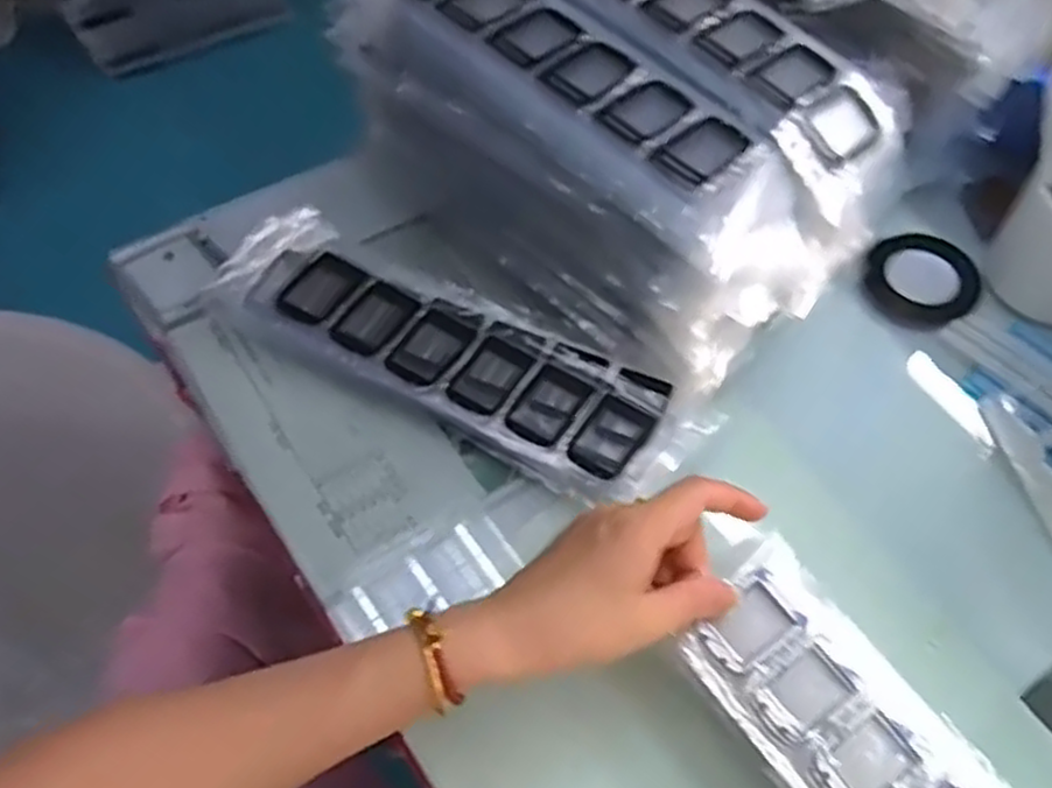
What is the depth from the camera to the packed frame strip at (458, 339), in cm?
51.7
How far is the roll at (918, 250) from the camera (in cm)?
58.3
